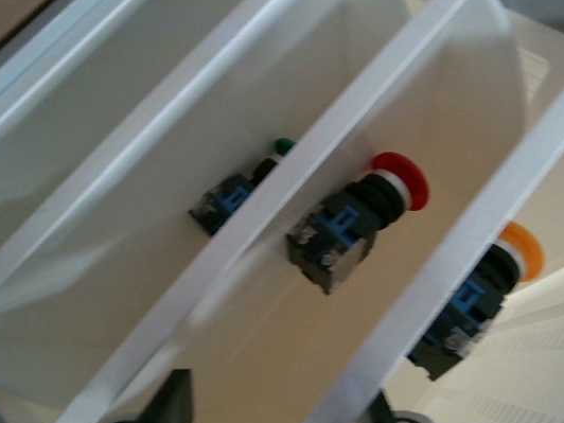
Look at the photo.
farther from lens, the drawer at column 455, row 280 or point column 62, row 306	point column 62, row 306
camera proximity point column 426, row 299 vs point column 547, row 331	point column 426, row 299
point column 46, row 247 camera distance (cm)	16.5
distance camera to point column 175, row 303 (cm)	14.7
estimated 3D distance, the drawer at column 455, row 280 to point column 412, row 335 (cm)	2.2
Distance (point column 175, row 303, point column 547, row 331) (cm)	20.6
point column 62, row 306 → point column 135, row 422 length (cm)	9.8
